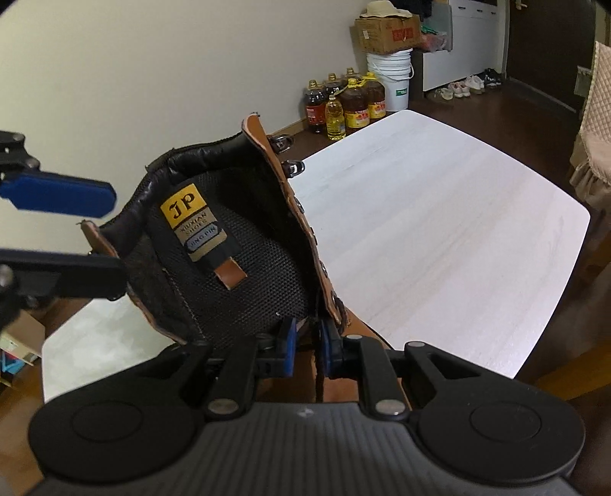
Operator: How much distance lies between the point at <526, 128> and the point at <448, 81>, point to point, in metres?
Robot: The distance is about 0.727 m.
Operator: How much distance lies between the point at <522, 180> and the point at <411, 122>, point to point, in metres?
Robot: The distance is about 0.204 m.
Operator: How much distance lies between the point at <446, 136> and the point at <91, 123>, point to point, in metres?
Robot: The distance is about 1.377 m.
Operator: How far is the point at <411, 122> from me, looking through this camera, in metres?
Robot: About 0.405 m.
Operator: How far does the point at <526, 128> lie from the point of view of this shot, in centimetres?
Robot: Somewhere near 146.6 cm.
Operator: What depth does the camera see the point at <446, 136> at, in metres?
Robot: Estimated at 0.369 m.
